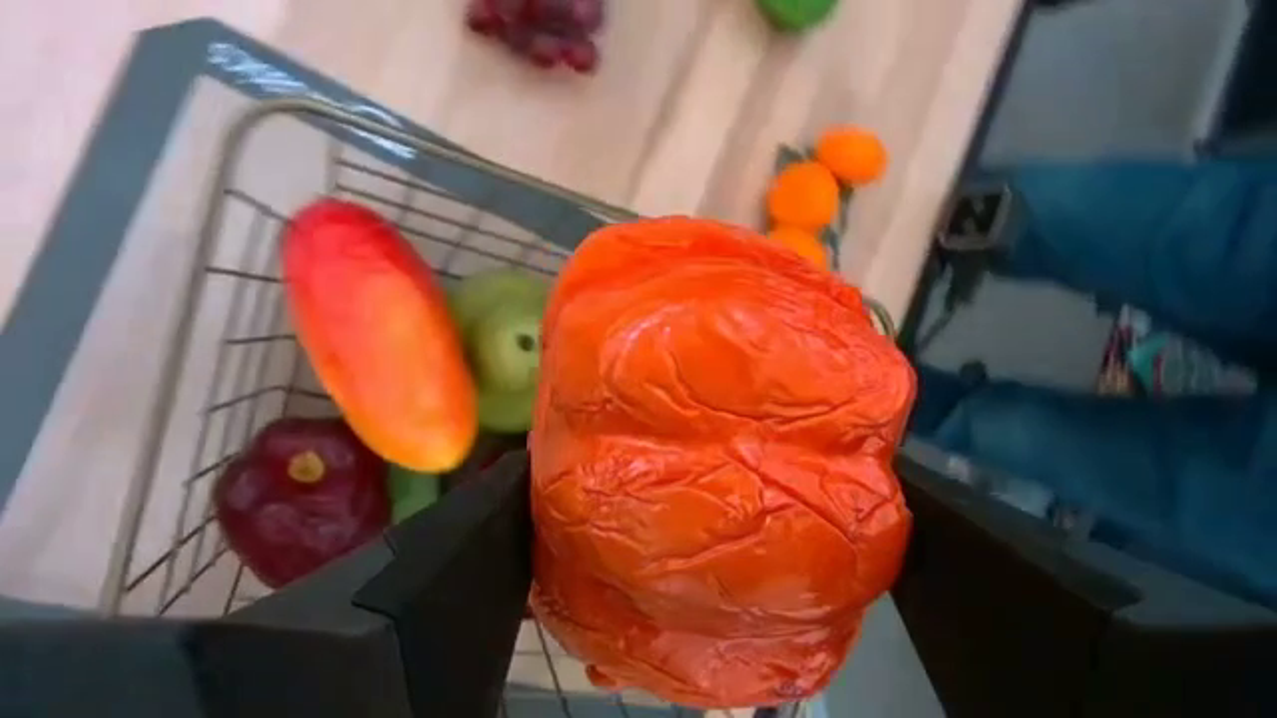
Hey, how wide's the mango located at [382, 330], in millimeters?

I'd estimate 54 millimeters.

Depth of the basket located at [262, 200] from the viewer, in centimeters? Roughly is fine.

It's 30 centimeters away.

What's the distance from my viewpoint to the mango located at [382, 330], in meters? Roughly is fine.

Roughly 0.24 meters.

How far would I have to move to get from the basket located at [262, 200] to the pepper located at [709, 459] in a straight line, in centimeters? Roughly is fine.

I'd say 30 centimeters.

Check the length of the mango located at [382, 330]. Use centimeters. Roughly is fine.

I'd put the mango located at [382, 330] at 12 centimeters.

